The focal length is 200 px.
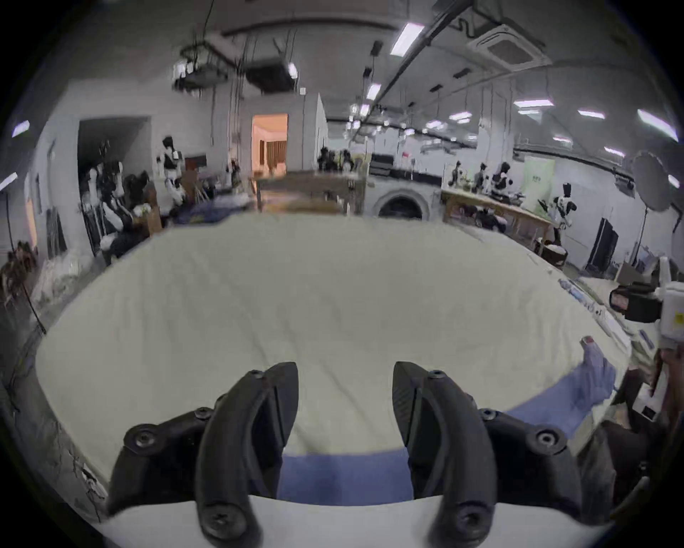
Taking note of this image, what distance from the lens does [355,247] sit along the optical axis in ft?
2.043

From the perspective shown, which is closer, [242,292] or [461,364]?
[461,364]

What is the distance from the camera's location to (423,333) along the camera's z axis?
32.2cm

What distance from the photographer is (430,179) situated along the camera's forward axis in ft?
4.267

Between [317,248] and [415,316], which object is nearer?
[415,316]

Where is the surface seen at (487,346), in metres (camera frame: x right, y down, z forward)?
(0.261, 0.129, 0.290)

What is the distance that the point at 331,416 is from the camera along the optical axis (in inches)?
7.75

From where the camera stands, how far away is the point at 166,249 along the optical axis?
528 millimetres

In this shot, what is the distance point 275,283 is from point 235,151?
6330 millimetres

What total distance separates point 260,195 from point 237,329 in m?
1.556

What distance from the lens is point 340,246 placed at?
62.7 cm

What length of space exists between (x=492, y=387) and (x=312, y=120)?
6.576m

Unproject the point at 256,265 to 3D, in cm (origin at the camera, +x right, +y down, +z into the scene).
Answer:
(-21.5, -2.3, 48.1)

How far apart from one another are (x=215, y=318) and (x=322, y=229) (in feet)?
1.773

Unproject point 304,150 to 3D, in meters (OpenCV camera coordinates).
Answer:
(-1.118, -3.654, 5.210)

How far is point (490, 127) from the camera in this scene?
4.070 meters

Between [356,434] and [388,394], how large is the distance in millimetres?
67

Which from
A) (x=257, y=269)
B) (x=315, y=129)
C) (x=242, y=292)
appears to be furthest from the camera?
(x=315, y=129)

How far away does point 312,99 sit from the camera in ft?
14.477

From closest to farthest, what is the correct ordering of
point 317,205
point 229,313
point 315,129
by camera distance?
1. point 229,313
2. point 317,205
3. point 315,129

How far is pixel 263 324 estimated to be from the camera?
0.315 meters

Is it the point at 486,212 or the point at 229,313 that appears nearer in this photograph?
the point at 229,313

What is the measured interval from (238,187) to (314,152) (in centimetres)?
303.3
